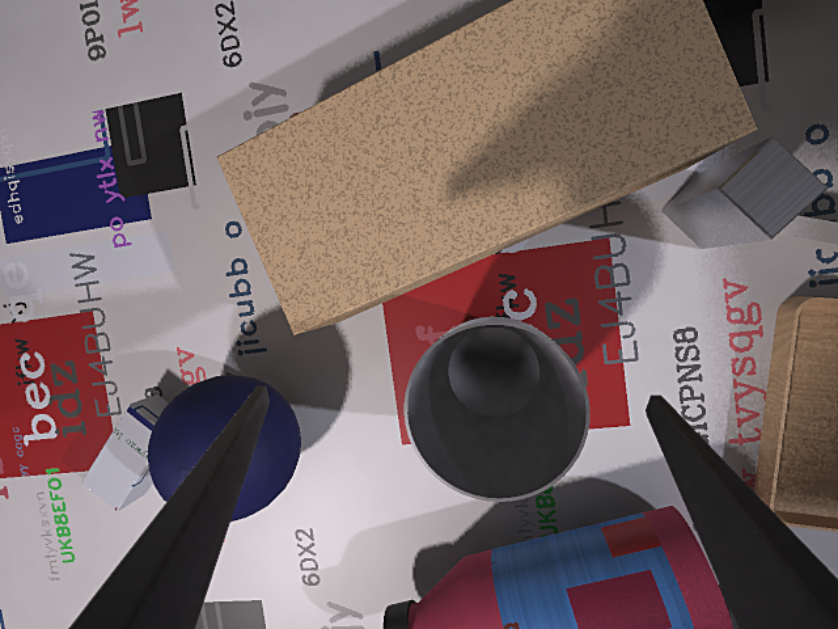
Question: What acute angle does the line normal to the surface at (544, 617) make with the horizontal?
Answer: Roughly 65°

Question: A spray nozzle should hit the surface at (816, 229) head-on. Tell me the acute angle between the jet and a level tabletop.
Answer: Roughly 90°

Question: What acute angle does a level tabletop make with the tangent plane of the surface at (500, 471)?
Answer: Roughly 87°

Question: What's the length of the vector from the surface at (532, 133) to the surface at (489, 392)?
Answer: Roughly 13.5 centimeters

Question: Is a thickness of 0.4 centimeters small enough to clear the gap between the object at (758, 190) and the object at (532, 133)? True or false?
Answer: True

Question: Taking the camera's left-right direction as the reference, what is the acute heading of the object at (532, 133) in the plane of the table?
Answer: Roughly 24°

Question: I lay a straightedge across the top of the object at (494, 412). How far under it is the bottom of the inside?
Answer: Roughly 8.0 centimeters

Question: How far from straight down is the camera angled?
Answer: Roughly 9°

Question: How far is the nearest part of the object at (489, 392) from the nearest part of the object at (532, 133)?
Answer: Roughly 2.4 centimeters

